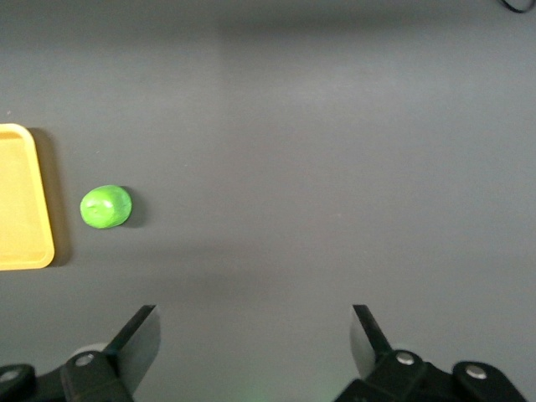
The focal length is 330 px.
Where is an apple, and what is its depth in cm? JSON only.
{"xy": [106, 206], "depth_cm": 53.9}
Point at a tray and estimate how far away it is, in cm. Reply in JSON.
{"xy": [21, 201], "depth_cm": 61.0}
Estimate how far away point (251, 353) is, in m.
0.649
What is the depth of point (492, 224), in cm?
58.7
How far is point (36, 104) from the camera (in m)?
0.579
